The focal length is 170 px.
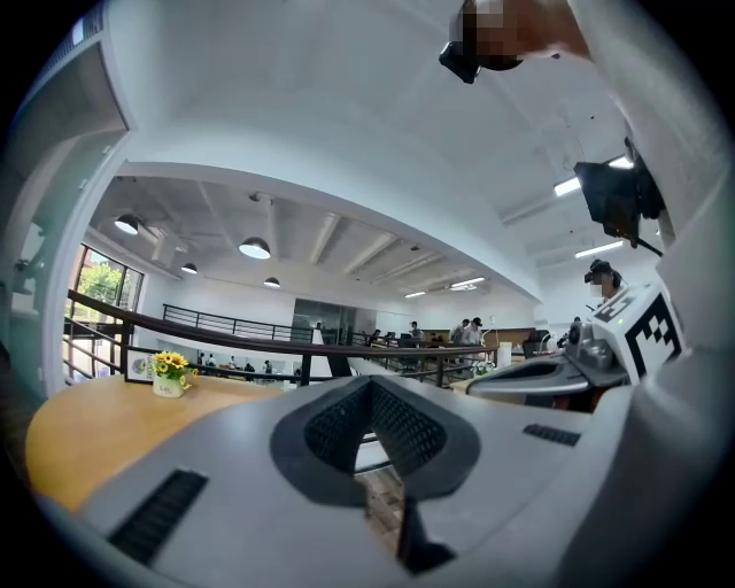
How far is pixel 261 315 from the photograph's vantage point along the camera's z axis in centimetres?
497.8

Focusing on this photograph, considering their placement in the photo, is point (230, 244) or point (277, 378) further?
point (230, 244)

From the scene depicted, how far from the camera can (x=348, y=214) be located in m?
1.347

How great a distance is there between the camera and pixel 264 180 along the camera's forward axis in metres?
0.988

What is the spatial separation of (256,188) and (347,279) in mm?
5375

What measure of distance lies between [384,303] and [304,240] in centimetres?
388.7

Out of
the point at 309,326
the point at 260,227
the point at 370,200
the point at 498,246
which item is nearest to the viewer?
the point at 370,200

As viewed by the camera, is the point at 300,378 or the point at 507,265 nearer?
the point at 300,378

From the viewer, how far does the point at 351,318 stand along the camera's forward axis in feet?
21.445

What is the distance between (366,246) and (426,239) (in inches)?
128.77

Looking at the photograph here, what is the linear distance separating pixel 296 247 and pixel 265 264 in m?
1.344

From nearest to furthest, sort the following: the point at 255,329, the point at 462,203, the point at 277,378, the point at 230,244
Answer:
the point at 277,378 < the point at 462,203 < the point at 230,244 < the point at 255,329

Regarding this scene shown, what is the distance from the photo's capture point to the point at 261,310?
4.992m

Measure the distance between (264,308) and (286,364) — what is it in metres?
1.924

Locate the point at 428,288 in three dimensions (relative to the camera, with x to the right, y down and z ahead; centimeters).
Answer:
(217.3, -13.6, 586.6)

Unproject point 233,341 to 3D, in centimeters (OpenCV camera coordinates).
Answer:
(-73.1, 27.0, 79.4)

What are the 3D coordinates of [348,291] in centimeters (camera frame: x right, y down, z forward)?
(-68.5, -5.8, 637.3)

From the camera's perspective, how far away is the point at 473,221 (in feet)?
6.872

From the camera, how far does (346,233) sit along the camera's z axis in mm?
4204

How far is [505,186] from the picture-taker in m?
2.152

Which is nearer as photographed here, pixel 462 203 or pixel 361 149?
pixel 361 149

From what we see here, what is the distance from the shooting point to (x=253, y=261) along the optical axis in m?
4.976

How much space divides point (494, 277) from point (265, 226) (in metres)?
4.827
